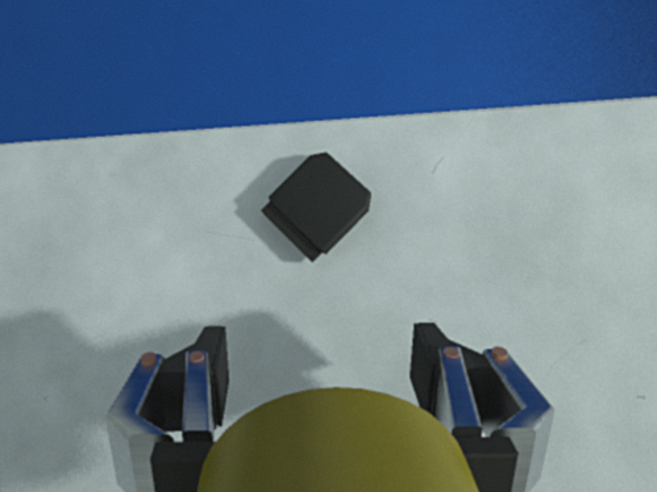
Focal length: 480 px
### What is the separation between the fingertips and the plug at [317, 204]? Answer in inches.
2.5

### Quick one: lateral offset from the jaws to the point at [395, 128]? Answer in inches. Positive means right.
+1.5

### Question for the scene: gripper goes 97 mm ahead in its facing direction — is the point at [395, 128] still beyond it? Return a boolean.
false

